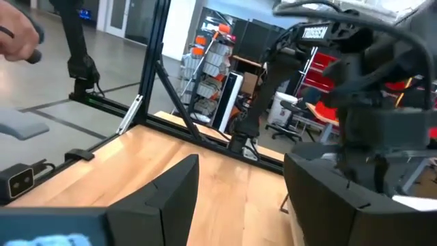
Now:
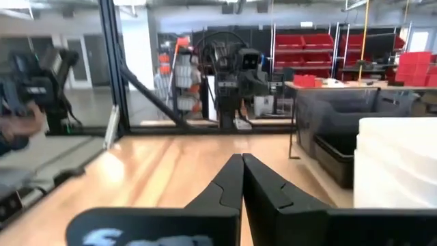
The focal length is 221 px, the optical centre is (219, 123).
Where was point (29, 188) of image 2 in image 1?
[43, 165]
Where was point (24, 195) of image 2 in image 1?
[38, 172]
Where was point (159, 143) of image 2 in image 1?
[168, 143]
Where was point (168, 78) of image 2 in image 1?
[198, 61]
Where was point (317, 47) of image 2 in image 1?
hidden
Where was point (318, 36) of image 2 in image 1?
hidden
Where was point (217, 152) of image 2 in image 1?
[217, 176]
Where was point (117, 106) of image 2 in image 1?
[141, 95]
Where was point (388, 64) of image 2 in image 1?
hidden
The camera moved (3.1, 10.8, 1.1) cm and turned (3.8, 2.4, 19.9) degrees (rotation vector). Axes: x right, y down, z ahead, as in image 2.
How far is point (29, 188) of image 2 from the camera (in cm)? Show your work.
Match in image 1: (43, 165)
Lens distortion: small
Without the rotation = (43, 165) rotated by (-3.8, -2.4, -19.9) degrees = (52, 245)
Disparity in y = 245 - 188 = 57 px
Pixels from centre = 245 - 123 = 122 px
Depth = (focal length · move down - pixels from centre · move ahead) / disparity = (221 · 10.8 - 122 · 1.1) / 57 = (2386.8 - 134.2) / 57 = 2252.6 / 57 = 39.5 cm
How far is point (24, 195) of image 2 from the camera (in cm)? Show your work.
Match in image 1: (38, 172)
Lens distortion: small
Without the rotation = (38, 172) rotated by (-3.8, -2.4, -19.9) degrees = (49, 254)
Disparity in y = 254 - 195 = 59 px
Pixels from centre = 254 - 123 = 131 px
Depth = (focal length · move down - pixels from centre · move ahead) / disparity = (221 · 10.8 - 131 · 1.1) / 59 = (2386.8 - 144.1) / 59 = 2242.7 / 59 = 38.0 cm
